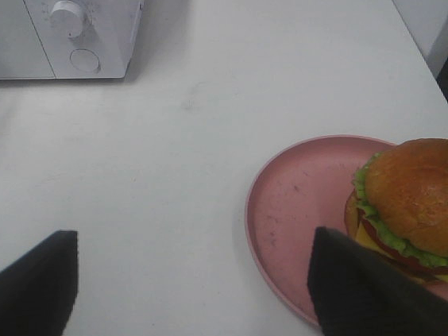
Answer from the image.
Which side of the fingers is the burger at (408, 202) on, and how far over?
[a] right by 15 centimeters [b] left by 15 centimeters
[a]
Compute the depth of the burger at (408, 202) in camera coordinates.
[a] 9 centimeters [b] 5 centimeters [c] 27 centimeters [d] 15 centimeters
[c]
